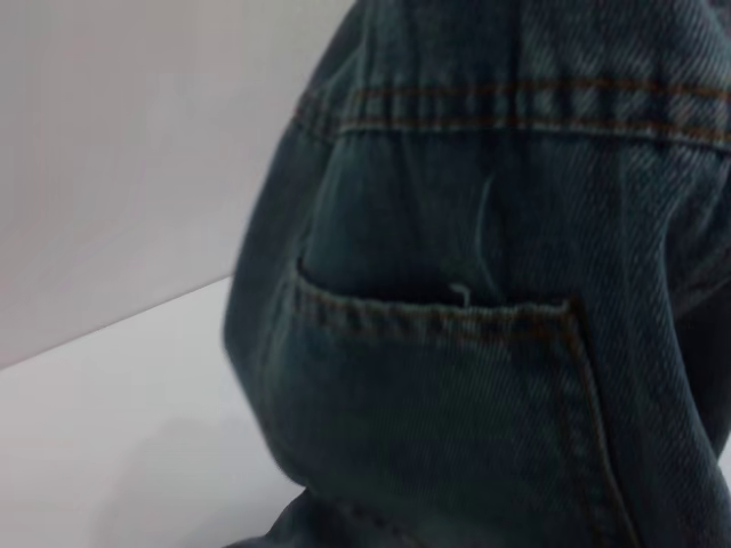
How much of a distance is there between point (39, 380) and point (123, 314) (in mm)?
80

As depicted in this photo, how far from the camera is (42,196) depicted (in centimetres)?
36.9

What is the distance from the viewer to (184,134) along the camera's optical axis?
449mm

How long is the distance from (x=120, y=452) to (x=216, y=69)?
0.248m

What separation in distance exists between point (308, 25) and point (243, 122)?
0.092m

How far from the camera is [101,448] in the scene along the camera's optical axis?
342 millimetres

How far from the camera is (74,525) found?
29.3cm

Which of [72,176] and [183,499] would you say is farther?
[72,176]

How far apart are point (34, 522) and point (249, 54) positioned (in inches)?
12.58

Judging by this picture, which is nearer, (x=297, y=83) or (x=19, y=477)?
(x=19, y=477)

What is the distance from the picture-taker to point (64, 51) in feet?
1.155

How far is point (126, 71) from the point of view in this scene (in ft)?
1.278

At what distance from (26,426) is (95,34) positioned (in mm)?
203

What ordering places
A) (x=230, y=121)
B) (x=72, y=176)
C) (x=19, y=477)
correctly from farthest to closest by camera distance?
(x=230, y=121) > (x=72, y=176) > (x=19, y=477)

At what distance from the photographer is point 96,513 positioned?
11.85 inches

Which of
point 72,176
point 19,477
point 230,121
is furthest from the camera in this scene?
point 230,121

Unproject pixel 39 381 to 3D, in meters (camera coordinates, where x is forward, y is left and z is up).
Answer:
(0.384, 0.174, -0.058)

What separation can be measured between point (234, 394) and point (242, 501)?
0.090m

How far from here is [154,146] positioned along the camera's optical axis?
0.430 m

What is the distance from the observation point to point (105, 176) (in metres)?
0.403

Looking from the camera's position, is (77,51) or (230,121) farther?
(230,121)

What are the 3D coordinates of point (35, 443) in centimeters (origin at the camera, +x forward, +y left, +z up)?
(33.8, 15.5, -8.0)

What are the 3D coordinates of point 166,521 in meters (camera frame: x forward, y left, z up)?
(0.301, 0.082, -0.105)
